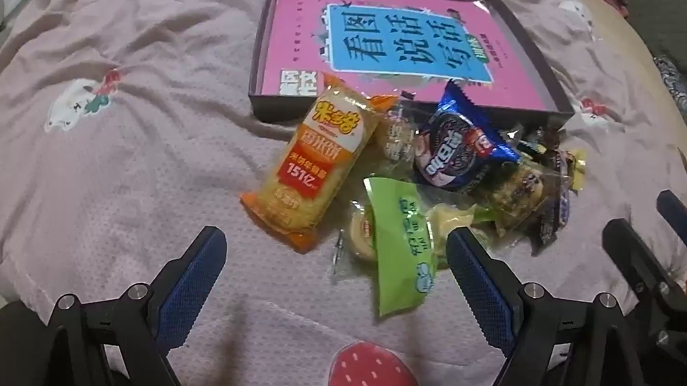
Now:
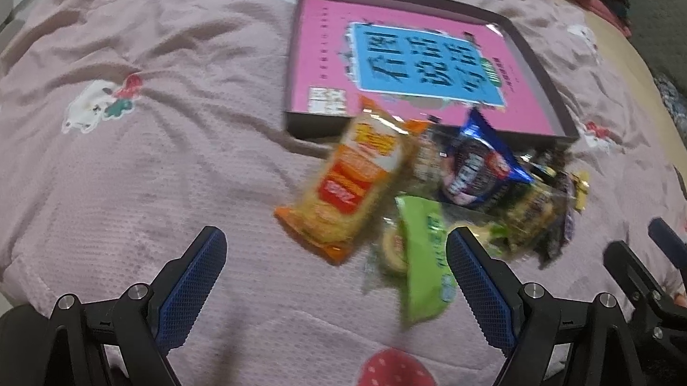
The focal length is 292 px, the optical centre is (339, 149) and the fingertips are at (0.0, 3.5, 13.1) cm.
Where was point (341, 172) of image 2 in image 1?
[301, 153]
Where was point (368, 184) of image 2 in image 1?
[329, 165]
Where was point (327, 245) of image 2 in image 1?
[290, 231]
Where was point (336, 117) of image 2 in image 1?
[302, 98]
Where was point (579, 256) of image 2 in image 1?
[576, 241]
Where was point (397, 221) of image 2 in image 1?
[365, 205]
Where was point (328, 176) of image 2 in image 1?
[288, 158]
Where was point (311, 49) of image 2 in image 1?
[284, 33]
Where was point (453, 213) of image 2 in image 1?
[431, 195]
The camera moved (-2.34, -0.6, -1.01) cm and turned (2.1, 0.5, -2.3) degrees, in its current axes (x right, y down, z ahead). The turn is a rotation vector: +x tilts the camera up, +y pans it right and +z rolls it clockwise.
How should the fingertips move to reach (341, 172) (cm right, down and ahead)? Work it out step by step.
Same point in image 1: (301, 153)
Lens distortion: small
With the camera's turn undone = (301, 153) rotated by (-2.1, -0.5, 2.3) degrees = (298, 162)
Parallax in x = 298 - 341 = -43 px
Pixels from centre = 298 - 339 = -41 px
Depth = (focal length * move right - pixels from centre * move ahead) / parallax = (292 * (-2.34) - (-41) * (-1.01)) / (-43) = (-683.28 - 41.41) / (-43) = -724.69 / (-43) = 16.9 cm
Right of the camera = (x - centre x) * depth / focal length = (341 - 339) * 16.9 / 292 = 0.1 cm
Down from the camera = (y - centre y) * depth / focal length = (172 - 149) * 16.9 / 292 = 1.3 cm
From the fingertips = (right, down, depth) - fingertips = (0.1, 1.3, 16.9) - (0.0, 3.5, 13.1) = (0.1, -2.2, 3.8) cm
Would closing now pinch that exact spot? no
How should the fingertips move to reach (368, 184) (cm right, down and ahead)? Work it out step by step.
Same point in image 1: (329, 165)
Lens distortion: small
With the camera's turn undone = (329, 165) rotated by (-2.1, -0.5, 2.3) degrees = (326, 175)
Parallax in x = 326 - 368 = -42 px
Pixels from centre = 326 - 339 = -13 px
Depth = (focal length * move right - pixels from centre * move ahead) / parallax = (292 * (-2.34) - (-13) * (-1.01)) / (-42) = (-683.28 - 13.13) / (-42) = -696.41 / (-42) = 16.6 cm
Right of the camera = (x - centre x) * depth / focal length = (368 - 339) * 16.6 / 292 = 1.6 cm
Down from the camera = (y - centre y) * depth / focal length = (184 - 149) * 16.6 / 292 = 2.0 cm
From the fingertips = (right, down, depth) - fingertips = (1.6, 2.0, 16.6) - (0.0, 3.5, 13.1) = (1.6, -1.5, 3.5) cm
Would closing now pinch that exact spot? no
